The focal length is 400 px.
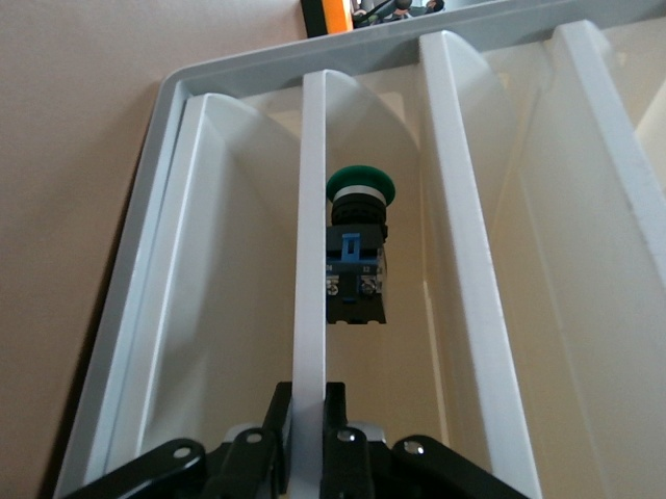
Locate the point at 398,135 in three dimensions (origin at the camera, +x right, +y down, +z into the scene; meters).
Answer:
(0.038, -0.072, 0.245)

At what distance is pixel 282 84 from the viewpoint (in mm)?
225

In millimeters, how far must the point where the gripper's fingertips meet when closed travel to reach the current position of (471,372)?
68

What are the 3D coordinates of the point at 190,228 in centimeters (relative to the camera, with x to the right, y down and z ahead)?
(-7.2, -1.3, 20.0)

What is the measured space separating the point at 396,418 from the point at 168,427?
0.24 metres

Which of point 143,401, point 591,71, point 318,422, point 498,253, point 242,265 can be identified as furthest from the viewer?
point 498,253

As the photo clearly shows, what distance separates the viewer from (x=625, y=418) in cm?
17.0

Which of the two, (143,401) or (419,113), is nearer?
(143,401)

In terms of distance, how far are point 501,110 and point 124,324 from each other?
234 millimetres

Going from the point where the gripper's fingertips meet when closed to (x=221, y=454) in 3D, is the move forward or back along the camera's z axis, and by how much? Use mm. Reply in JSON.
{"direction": "back", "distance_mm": 48}

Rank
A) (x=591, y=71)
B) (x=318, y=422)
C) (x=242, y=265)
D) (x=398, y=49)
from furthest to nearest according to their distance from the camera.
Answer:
(x=242, y=265)
(x=398, y=49)
(x=591, y=71)
(x=318, y=422)

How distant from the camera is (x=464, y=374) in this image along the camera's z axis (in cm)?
14.2

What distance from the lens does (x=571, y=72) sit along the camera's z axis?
0.608ft

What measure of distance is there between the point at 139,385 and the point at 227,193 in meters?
0.12

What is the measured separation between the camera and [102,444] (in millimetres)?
147

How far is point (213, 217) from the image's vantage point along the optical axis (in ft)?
0.73

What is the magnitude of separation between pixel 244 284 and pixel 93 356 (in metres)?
0.10

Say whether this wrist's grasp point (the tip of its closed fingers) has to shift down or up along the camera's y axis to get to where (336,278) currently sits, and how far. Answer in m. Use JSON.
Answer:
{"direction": "up", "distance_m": 0.052}

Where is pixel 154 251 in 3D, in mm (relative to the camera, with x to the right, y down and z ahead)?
(-83, -1, 185)

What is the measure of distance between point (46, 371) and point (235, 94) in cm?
16.5

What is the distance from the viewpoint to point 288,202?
303 mm

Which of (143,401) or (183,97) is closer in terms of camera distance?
(143,401)

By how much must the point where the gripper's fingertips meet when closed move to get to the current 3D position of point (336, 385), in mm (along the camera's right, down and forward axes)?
(10, -12, -9)

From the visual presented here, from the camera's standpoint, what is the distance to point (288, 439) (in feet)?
0.46

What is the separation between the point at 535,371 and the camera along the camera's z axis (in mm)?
287

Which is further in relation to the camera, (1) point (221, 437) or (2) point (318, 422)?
(1) point (221, 437)

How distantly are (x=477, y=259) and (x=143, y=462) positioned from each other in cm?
11.9
